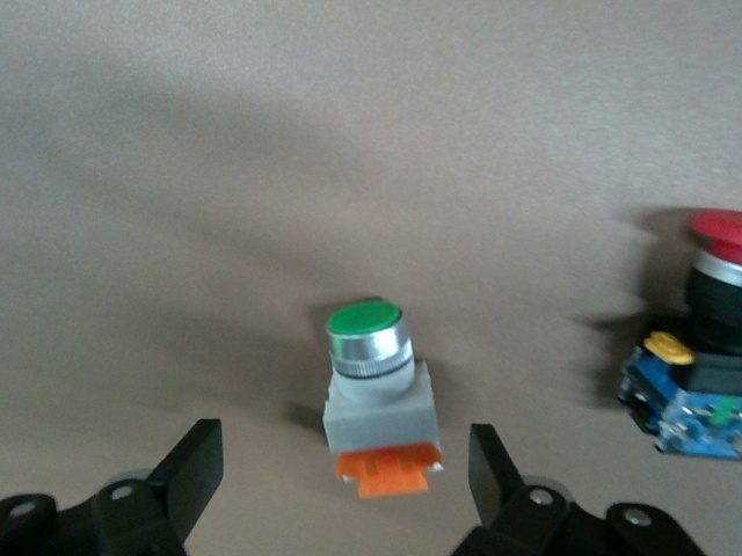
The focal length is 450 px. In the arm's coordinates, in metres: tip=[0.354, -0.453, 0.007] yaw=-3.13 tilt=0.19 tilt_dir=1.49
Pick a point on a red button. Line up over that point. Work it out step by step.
Red button: at (720, 225)
Going straight down, the gripper lands at: (346, 452)
Offset right in the image ≈ 0.118 m
Offset up in the image ≈ 0.083 m
Image right, in the arm's axes = (cos(yaw), sin(yaw)) = (cos(-3.13), sin(-3.13)) = (-1.000, -0.012)
Image up, in the arm's axes = (-sin(yaw), cos(yaw)) = (0.012, -1.000)
Move = offset right × image right + offset up × image up = 0.118 × (-1.000, -0.012) + 0.083 × (0.012, -1.000) = (-0.117, -0.084) m
Target = tip + move = (0.354, -0.453) + (-0.117, -0.084) = (0.237, -0.537) m
Distance to move = √((-0.117)² + (-0.084)²) = 0.144 m
Already lined up (within 0.02 m)? 0.144 ≥ 0.02, so no
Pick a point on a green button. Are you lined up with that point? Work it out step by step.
Green button: at (366, 317)
Going straight down, the gripper lands at: (346, 452)
Offset right in the image ≈ 0.009 m
Offset up in the image ≈ 0.055 m
Image right, in the arm's axes = (cos(yaw), sin(yaw)) = (cos(-3.13), sin(-3.13)) = (-1.000, -0.012)
Image up, in the arm's axes = (-sin(yaw), cos(yaw)) = (0.012, -1.000)
Move = offset right × image right + offset up × image up = 0.009 × (-1.000, -0.012) + 0.055 × (0.012, -1.000) = (-0.008, -0.055) m
Target = tip + move = (0.354, -0.453) + (-0.008, -0.055) = (0.346, -0.508) m
Distance to move = √((-0.008)² + (-0.055)²) = 0.056 m
Lined up (within 0.02 m)? 0.056 ≥ 0.02, so no
